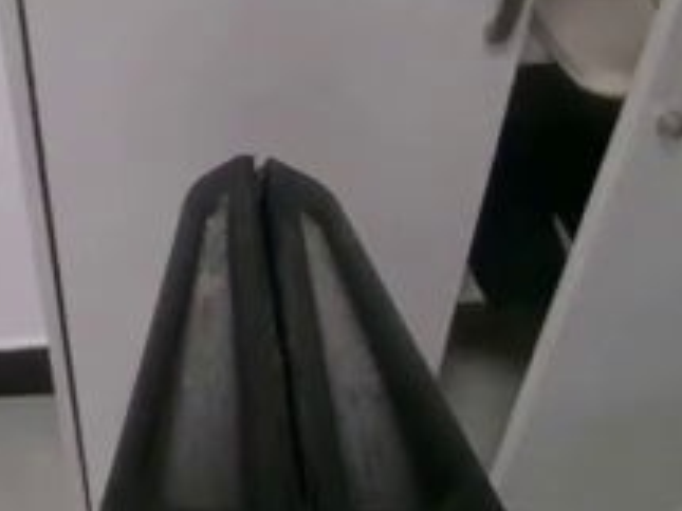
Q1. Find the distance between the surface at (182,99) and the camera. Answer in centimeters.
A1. The surface at (182,99) sits 48.7 cm from the camera.

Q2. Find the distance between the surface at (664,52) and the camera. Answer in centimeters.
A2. The surface at (664,52) sits 43.8 cm from the camera.

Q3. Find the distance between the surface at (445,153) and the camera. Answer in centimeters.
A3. The surface at (445,153) sits 55.1 cm from the camera.

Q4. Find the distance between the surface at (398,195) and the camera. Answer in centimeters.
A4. The surface at (398,195) sits 56.6 cm from the camera.

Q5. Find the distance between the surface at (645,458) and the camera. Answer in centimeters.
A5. The surface at (645,458) sits 74.1 cm from the camera.

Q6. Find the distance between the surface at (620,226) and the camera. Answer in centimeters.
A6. The surface at (620,226) sits 51.5 cm from the camera.

